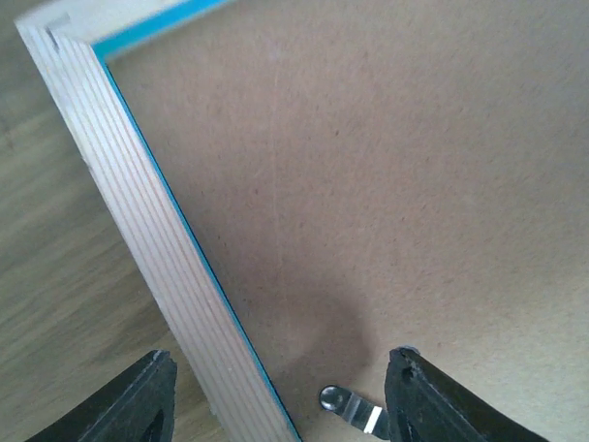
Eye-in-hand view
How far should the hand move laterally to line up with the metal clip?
Looks like 2.1 cm right.

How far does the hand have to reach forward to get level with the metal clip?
It's 0.9 cm.

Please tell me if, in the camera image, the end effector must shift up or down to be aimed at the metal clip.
Needs to go down.

